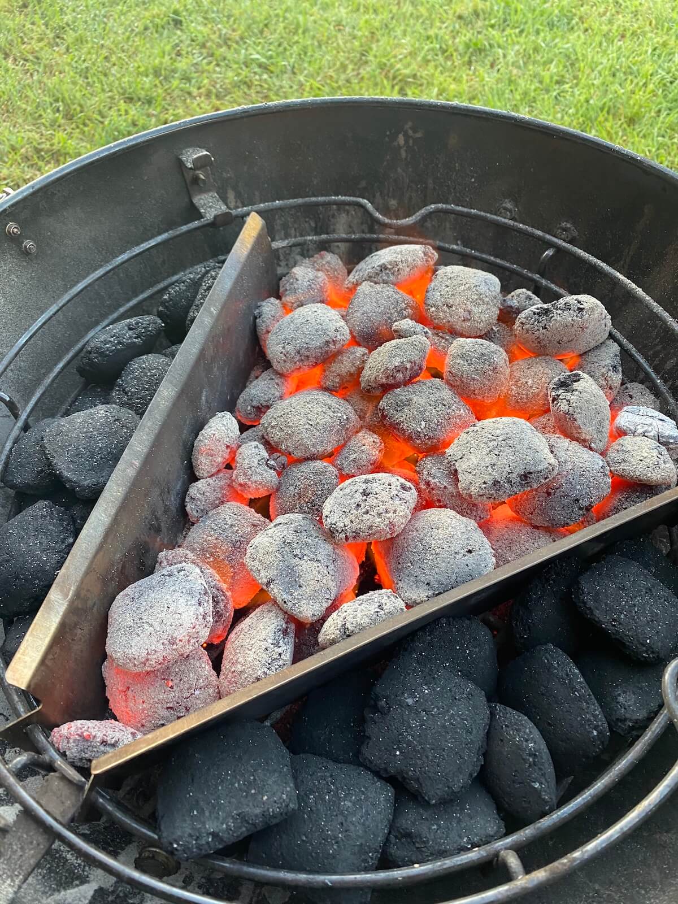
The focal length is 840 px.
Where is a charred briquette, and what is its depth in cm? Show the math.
Position in the image: (431, 721)
Endpoints: (390, 664), (459, 792)
Size in the image = sqrt((459 - 390)^2 + (792 - 664)^2) = 145 px
Physical size: about 5.9 cm
Depth = focal length * physical size / size in the image = 840 * 5.9 / 145 = 34.2 cm
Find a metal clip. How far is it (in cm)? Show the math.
Position in the image: (203, 185)
Endpoints: (187, 147), (220, 225)
Size in the image = sqrt((220 - 187)^2 + (225 - 147)^2) = 85 px
Physical size: about 5.3 cm
Depth = focal length * physical size / size in the image = 840 * 5.3 / 85 = 52.4 cm
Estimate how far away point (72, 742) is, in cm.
34.1
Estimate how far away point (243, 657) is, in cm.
36.8
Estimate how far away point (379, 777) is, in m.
0.35
